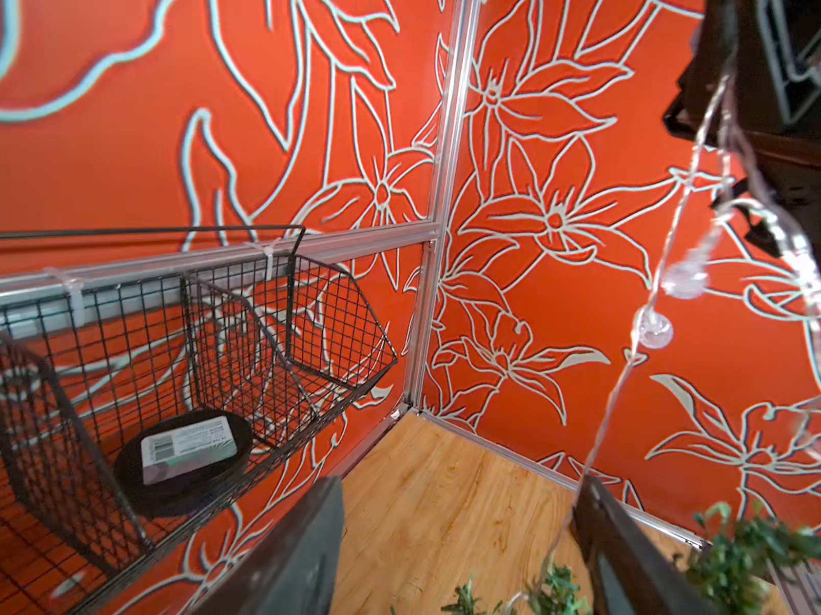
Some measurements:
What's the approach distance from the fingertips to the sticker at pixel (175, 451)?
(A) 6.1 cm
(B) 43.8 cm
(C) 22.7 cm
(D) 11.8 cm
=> (D) 11.8 cm
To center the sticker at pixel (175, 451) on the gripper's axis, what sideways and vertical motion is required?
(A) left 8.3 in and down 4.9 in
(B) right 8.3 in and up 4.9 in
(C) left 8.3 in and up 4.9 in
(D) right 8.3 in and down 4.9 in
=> (A) left 8.3 in and down 4.9 in
